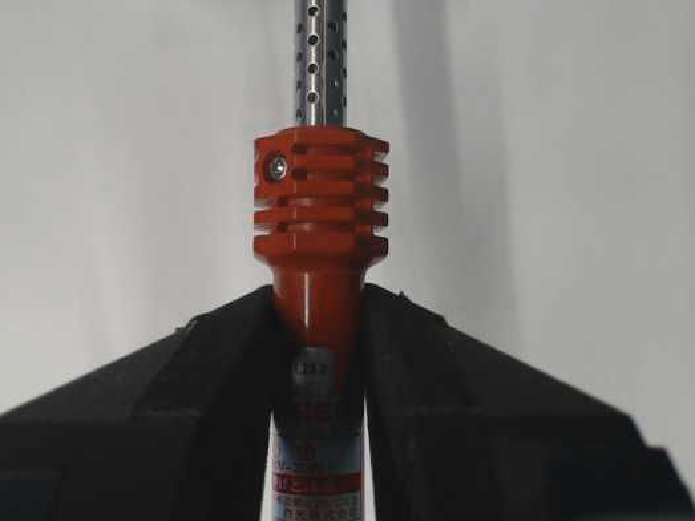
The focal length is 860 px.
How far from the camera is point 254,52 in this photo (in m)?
0.200

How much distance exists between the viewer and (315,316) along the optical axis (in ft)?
0.482

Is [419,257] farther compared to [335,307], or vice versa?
[419,257]

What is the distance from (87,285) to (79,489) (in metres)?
0.140

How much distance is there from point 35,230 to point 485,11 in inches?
4.64

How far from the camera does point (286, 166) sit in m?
0.148

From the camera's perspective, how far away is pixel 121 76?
0.196m

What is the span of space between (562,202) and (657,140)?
29mm

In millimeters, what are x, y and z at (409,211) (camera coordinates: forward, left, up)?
(213, -15, 12)

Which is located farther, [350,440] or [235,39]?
[235,39]

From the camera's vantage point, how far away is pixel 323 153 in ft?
0.483

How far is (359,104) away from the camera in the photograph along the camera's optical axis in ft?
0.675

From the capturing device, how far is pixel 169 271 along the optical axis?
8.09 inches

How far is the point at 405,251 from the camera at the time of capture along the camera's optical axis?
0.703 feet

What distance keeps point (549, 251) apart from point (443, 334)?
114 millimetres

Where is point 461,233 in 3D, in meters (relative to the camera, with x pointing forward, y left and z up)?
(0.216, -0.028, 0.007)

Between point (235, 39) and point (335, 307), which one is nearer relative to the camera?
point (335, 307)

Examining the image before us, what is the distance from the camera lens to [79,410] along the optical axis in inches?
3.35

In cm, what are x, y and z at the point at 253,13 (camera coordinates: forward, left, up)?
(19.8, 2.2, 5.6)

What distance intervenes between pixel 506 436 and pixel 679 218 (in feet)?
0.548

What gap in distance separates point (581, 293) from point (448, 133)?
5.5cm
